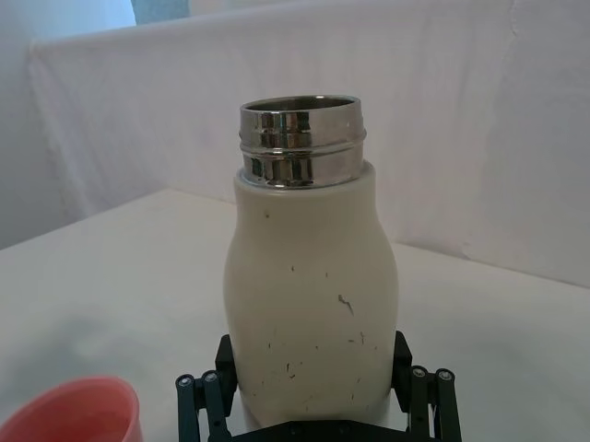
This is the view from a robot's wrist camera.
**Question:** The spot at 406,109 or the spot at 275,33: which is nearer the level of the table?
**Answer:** The spot at 406,109 is lower.

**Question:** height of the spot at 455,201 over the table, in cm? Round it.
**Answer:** It's 8cm up.

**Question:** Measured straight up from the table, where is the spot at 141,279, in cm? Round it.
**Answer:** Its height is 0cm.

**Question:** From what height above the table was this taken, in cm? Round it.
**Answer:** The camera is at 24cm.

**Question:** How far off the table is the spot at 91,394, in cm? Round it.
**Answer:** Its height is 7cm.

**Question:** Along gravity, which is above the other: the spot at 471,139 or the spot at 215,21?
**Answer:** It's the spot at 215,21.

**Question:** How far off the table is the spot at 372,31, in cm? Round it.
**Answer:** It's 26cm up.

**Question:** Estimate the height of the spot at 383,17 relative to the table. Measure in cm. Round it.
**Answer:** Its height is 27cm.

